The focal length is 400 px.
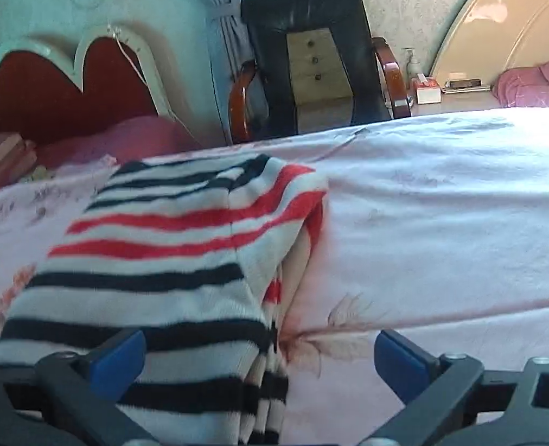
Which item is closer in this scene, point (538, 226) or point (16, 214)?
point (538, 226)

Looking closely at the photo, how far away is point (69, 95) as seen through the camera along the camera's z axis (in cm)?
170.3

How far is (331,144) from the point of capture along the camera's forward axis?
42.9cm

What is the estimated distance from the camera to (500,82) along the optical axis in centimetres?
132.7

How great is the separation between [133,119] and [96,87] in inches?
9.58

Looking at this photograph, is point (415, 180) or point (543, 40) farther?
point (543, 40)

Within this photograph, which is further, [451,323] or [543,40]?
[543,40]

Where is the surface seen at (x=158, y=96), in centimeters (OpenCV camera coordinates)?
(-51.4, -56.5, 169.0)

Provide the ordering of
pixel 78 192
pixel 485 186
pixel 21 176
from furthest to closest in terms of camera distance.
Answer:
pixel 21 176, pixel 78 192, pixel 485 186

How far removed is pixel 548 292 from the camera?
0.209 meters

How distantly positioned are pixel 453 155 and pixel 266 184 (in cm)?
18.5

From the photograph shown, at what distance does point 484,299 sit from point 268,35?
4.622 feet

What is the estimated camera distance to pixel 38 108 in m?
1.751

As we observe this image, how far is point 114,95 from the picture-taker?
1.688 m

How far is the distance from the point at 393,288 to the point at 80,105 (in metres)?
1.890

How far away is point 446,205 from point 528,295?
111mm

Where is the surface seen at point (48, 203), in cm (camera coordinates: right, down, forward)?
(-31.3, -3.0, 49.9)

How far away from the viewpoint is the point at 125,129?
166.5cm

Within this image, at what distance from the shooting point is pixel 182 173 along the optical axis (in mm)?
384

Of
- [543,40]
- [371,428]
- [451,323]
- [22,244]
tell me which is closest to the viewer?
[371,428]

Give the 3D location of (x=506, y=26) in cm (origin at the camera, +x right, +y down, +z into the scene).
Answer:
(90.9, -77.8, 125.8)

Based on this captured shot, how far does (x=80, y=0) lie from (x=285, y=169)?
1.760 m

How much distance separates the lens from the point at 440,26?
138.4 centimetres
